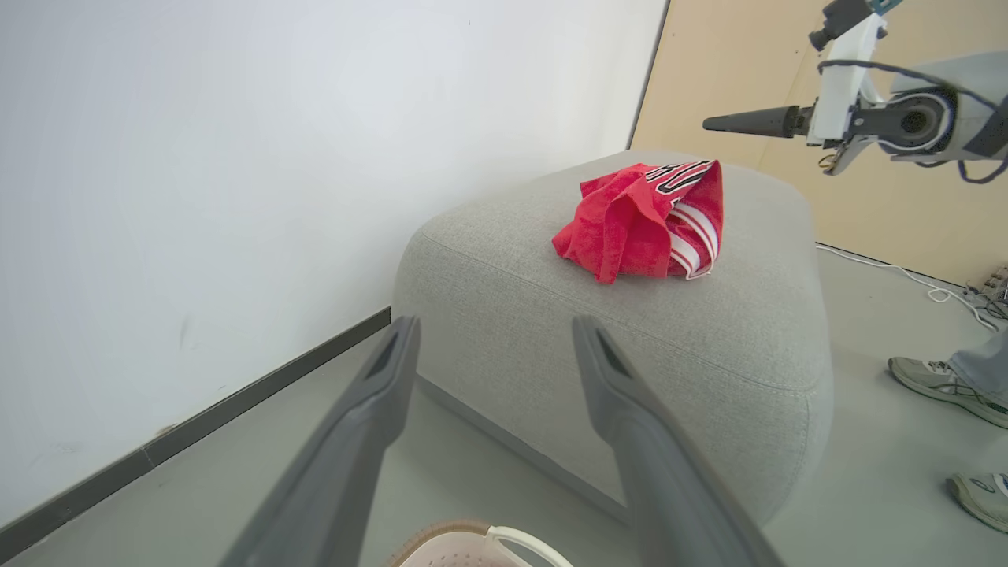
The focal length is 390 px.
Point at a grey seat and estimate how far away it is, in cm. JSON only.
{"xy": [631, 338], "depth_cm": 39.5}
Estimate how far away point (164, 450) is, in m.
0.526
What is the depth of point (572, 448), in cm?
45.8
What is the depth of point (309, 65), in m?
0.508
